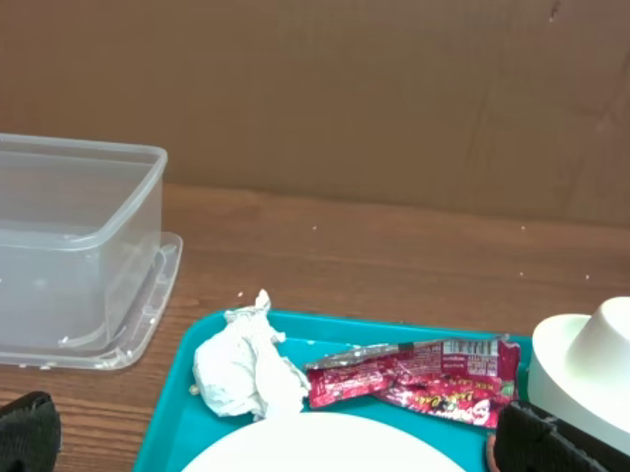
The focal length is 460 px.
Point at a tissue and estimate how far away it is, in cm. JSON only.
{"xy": [252, 382], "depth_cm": 28.5}
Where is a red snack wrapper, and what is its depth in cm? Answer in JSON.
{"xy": [445, 379], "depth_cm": 30.5}
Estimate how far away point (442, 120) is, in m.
0.55
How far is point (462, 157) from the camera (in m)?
0.57
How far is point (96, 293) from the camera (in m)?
0.30
